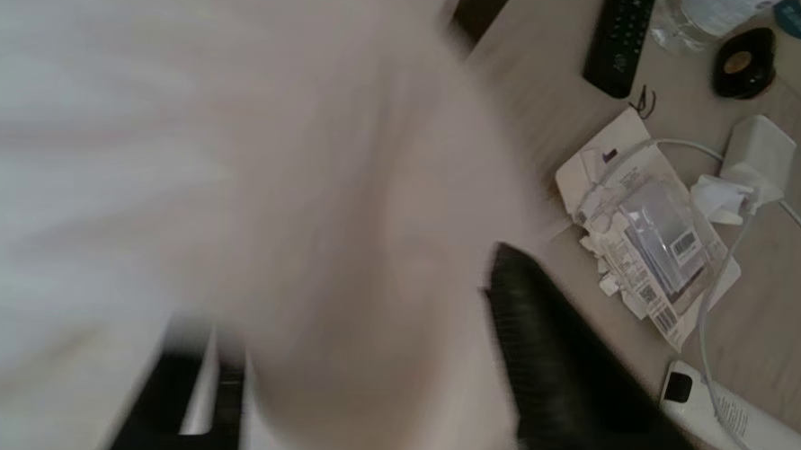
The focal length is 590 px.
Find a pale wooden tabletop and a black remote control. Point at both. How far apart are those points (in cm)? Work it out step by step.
Pale wooden tabletop: at (782, 335), depth: about 51.6 cm
Black remote control: at (625, 24), depth: about 48.2 cm
Offset in the image plane: about 30.5 cm
Depth offset = 51.6 - 48.2 = 3.4 cm
Straight-line distance = sqrt(offset in the image plane^2 + depth offset^2) = sqrt(30.5^2 + 3.4^2) = 30.7 cm
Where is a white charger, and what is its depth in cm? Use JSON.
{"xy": [758, 157], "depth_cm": 49.7}
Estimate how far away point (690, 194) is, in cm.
48.4
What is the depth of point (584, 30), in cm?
48.1
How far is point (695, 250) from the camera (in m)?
0.478
